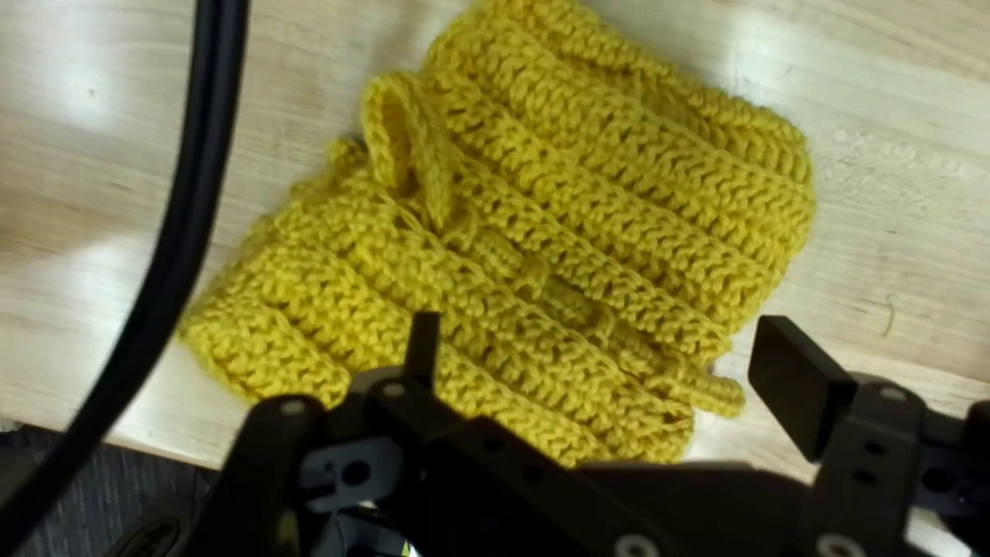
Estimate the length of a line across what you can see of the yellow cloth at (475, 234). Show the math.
Actual span ≈ 15.6 cm
Opposite edges: (330, 154), (709, 365)
Span in the image = √((709 − 330)² + (365 − 154)²) = 434 px
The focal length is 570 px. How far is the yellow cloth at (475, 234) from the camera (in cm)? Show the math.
Distance = focal length × actual span / span in the image = 570 × 15.6 / 434 = 20.5 cm
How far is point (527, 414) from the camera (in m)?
0.19
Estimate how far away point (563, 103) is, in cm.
17.8
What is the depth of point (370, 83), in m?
0.17
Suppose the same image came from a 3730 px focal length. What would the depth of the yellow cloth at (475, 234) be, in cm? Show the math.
Distance = focal length × actual span / span in the image = 3730 × 15.6 / 434 = 134.1 cm
